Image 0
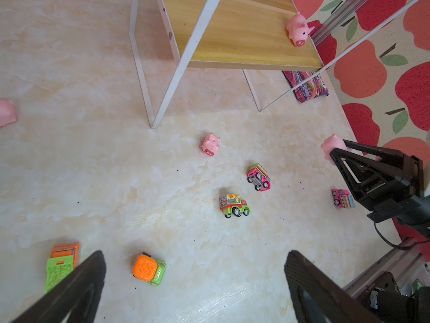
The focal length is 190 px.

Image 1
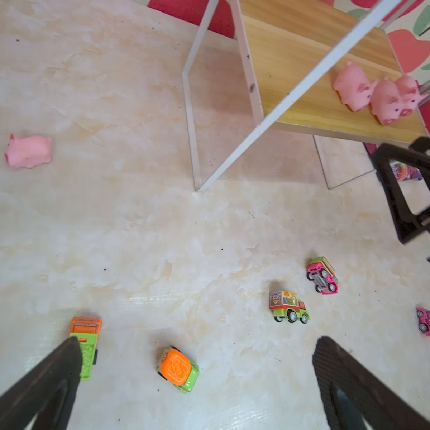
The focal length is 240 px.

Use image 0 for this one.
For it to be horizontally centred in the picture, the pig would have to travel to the left.
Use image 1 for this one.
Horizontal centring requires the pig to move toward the left.
